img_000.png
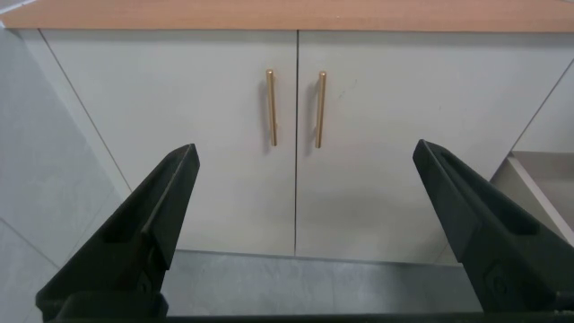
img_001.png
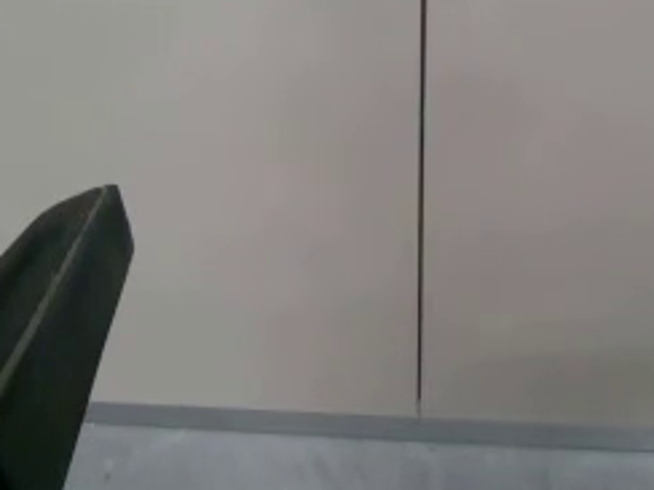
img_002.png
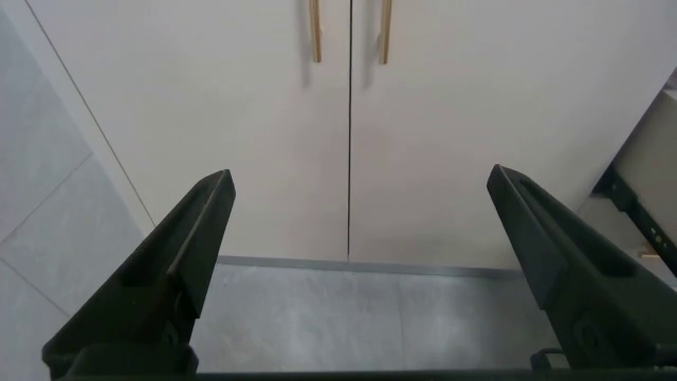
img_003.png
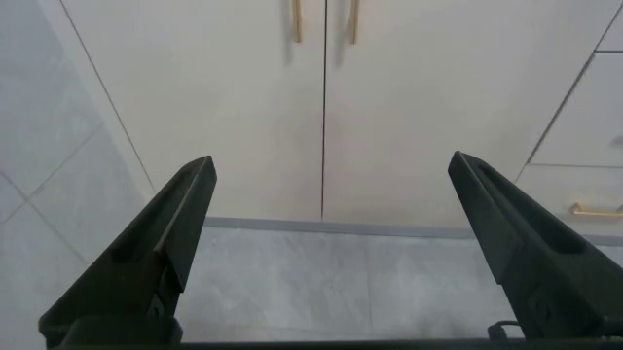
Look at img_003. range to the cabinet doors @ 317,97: 51.4 centimetres
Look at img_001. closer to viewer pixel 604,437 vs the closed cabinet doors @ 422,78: The closed cabinet doors @ 422,78
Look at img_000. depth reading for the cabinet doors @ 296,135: 51.2 centimetres
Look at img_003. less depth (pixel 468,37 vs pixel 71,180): Pixel 468,37
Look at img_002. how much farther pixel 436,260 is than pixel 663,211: 17.6 centimetres
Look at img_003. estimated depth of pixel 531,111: 51.1 centimetres
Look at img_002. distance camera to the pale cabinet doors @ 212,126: 48.6 centimetres
